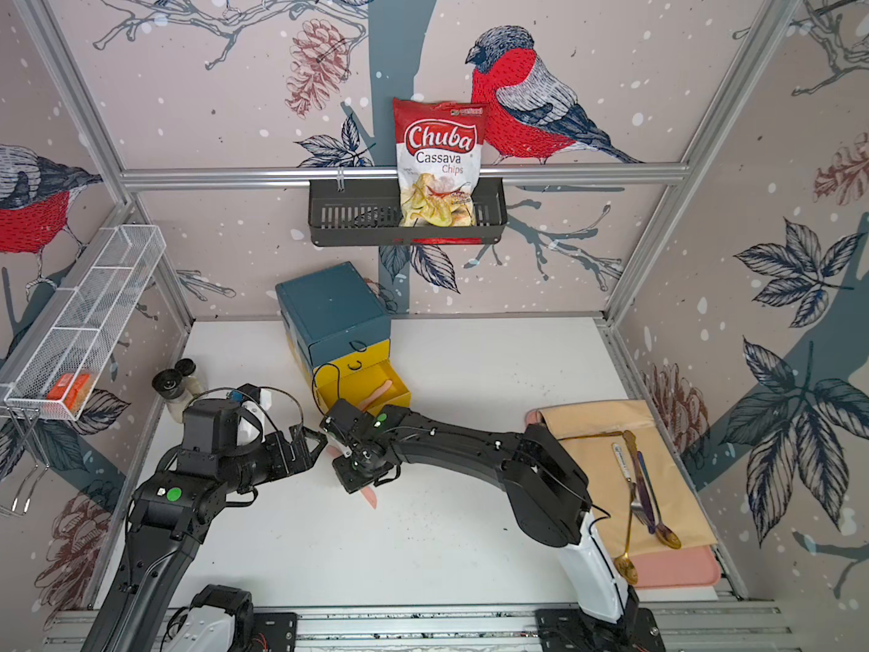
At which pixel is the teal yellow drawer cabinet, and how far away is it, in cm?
(336, 326), 90.7 cm
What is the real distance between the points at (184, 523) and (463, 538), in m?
0.560
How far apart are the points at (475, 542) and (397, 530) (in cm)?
15.1
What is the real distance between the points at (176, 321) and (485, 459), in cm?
100.2
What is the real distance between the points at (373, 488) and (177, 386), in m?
0.468
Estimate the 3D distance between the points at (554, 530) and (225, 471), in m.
0.407
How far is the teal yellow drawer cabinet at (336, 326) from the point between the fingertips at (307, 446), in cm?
27.5
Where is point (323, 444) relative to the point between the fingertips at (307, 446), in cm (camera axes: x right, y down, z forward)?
3.1, -1.2, -4.2
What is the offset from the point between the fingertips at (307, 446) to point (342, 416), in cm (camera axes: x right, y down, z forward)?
5.8, -5.1, -1.0
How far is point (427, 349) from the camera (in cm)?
115.5
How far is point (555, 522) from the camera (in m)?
0.516
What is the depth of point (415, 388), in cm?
107.4
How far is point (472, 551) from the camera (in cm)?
84.0
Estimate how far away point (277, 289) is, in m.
0.995
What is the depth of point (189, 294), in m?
1.216
